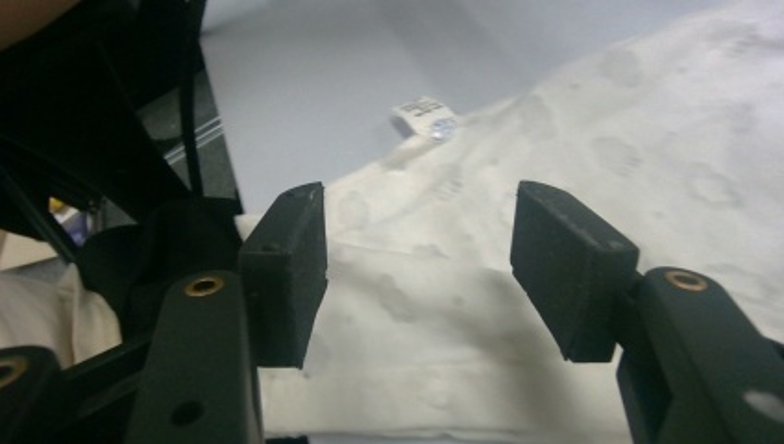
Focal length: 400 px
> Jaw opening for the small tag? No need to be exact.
2 cm
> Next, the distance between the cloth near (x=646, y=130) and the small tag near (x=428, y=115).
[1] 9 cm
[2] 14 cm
1
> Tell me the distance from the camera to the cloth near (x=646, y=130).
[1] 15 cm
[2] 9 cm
1
